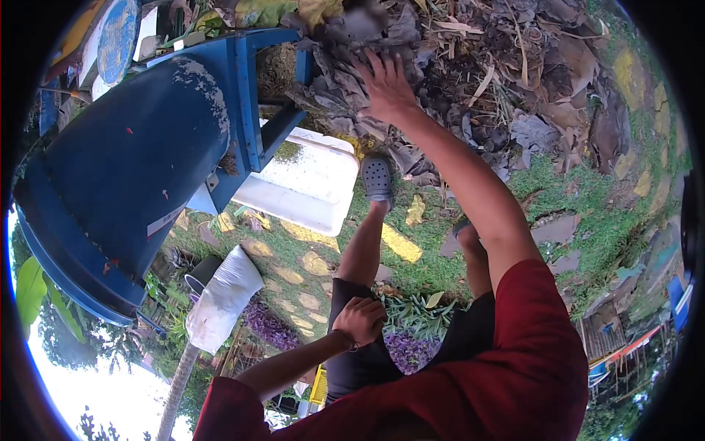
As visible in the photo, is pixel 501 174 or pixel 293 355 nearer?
pixel 293 355

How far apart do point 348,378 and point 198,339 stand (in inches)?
51.54

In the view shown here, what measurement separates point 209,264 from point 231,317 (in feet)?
2.121

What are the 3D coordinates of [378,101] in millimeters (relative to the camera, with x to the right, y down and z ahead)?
(44, -243, 389)

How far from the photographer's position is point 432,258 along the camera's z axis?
1.152 m

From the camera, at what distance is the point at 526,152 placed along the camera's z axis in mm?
545

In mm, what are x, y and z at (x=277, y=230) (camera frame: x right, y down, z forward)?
(-467, 23, 1293)

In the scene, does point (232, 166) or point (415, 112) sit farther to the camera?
point (232, 166)

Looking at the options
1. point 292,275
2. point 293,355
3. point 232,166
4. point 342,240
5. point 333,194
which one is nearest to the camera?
point 293,355

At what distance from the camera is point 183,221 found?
146.9cm

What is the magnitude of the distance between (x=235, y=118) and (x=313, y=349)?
48.2 centimetres

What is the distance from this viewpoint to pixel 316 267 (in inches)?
57.59

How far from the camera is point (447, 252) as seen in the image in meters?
1.079

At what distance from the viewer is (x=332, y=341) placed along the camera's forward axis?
1.491 feet

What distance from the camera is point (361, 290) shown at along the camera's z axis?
56.2 centimetres

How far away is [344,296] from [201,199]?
41.7 centimetres

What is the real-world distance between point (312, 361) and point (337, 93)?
0.697 metres

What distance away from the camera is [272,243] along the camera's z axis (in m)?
1.425

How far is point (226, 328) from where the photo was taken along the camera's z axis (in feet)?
4.263

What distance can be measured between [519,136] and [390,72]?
1.382ft

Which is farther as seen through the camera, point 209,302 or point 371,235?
point 209,302

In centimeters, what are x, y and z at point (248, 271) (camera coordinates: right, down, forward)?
(-83.9, 35.1, 160.0)

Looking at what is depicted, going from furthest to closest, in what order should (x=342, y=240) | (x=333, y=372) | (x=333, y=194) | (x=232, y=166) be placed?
1. (x=342, y=240)
2. (x=333, y=194)
3. (x=333, y=372)
4. (x=232, y=166)
